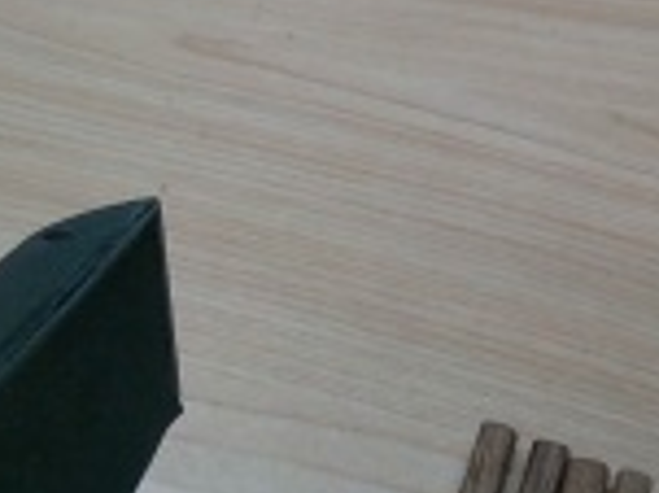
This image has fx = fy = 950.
Please tell me the depth of the spot at (351, 329) as seen from the camera. Give it in cm. Digits only.
19.0
i need the depth for the spot at (634, 338)
Give it in cm. Digits only.
18.1
Which lies at the greater depth: the spot at (656, 163) or the spot at (604, 477)?
spot at (656, 163)
Give the depth of the spot at (58, 89) relative to the camera. Give it in cm. Digits only.
25.0
Which one's nearer, the spot at (530, 421) or the spot at (565, 159)?
spot at (530, 421)
